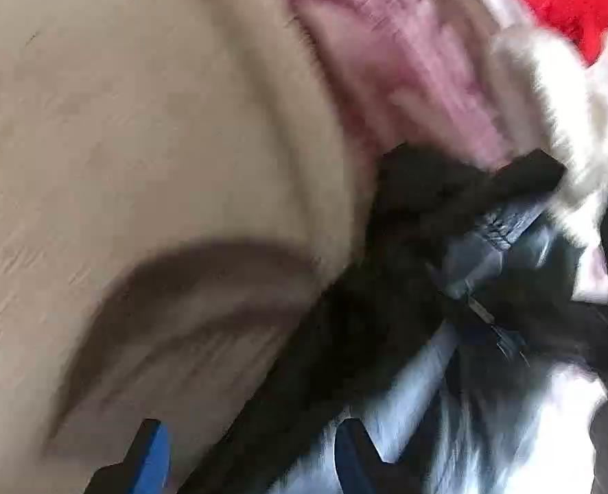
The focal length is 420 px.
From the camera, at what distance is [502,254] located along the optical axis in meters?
0.183

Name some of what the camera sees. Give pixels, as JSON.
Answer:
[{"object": "cream fluffy garment", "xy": [553, 84]}]

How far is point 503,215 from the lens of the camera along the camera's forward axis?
17.7 cm

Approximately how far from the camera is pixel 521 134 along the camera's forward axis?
42.4 centimetres

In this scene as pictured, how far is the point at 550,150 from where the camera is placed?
40.5 cm

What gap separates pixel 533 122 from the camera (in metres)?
0.410
